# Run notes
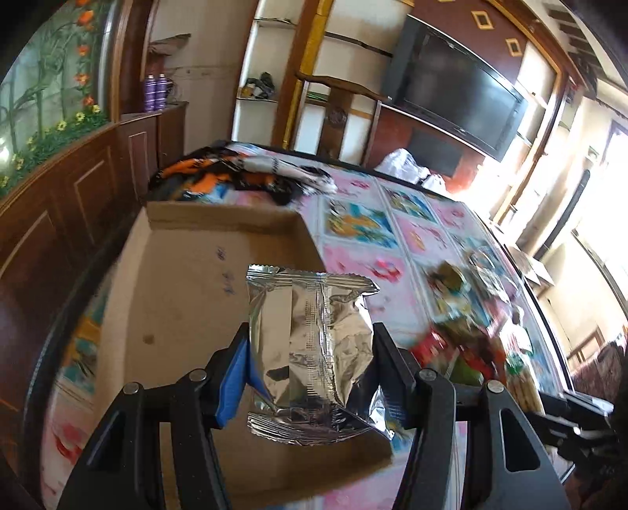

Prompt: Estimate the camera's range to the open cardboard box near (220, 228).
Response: 294 mm

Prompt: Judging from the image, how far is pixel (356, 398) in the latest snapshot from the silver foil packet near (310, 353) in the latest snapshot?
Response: 28 mm

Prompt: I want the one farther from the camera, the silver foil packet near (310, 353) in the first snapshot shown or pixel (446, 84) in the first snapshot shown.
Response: Pixel (446, 84) in the first snapshot shown

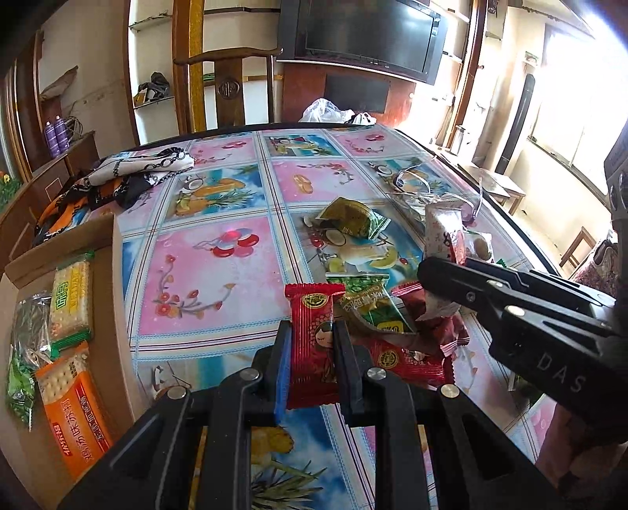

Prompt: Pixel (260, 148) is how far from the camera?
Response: 401 mm

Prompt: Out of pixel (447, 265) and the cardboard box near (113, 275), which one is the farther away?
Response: The cardboard box near (113, 275)

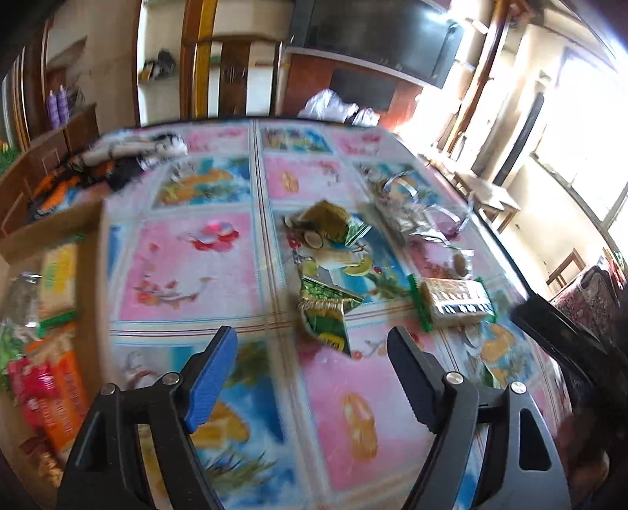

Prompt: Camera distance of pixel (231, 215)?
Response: 252 mm

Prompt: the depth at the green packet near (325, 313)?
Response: 168 mm

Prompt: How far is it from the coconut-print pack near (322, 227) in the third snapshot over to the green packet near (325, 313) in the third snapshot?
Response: 112 mm

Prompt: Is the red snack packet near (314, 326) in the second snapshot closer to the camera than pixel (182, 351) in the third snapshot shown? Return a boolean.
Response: True

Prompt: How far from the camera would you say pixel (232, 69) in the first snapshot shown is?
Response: 1084 mm

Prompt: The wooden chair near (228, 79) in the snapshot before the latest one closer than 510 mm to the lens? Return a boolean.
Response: False

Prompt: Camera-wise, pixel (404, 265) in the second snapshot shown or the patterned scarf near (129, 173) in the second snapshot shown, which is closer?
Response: Pixel (404, 265) in the second snapshot shown

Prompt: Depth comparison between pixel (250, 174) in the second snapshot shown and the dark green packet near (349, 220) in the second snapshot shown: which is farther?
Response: Pixel (250, 174) in the second snapshot shown

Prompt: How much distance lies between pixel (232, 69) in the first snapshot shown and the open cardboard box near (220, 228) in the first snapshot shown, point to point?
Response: 1469 mm

